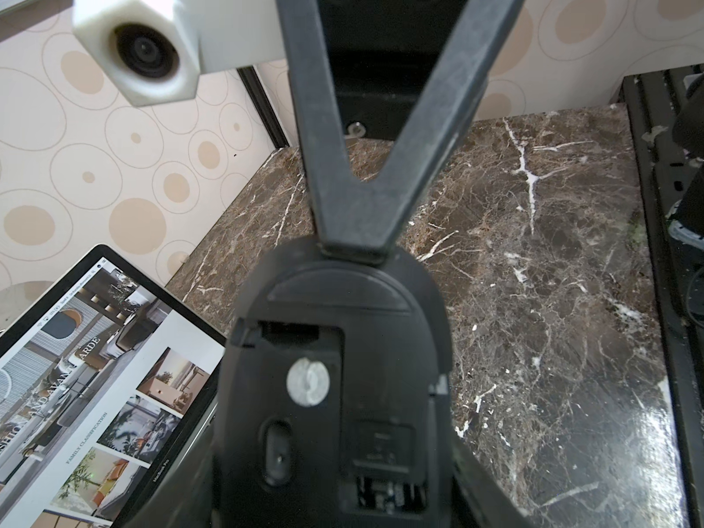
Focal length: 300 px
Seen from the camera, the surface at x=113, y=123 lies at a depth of 50 centimeters.
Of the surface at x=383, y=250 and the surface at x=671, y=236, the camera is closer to the surface at x=383, y=250.
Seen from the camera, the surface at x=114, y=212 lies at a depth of 51 centimeters.
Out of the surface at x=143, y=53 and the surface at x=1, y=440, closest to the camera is the surface at x=143, y=53.
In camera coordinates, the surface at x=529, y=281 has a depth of 34 centimeters.
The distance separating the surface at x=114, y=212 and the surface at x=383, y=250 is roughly 64 centimeters.
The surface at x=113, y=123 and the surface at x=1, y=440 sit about 49 centimeters from each other.
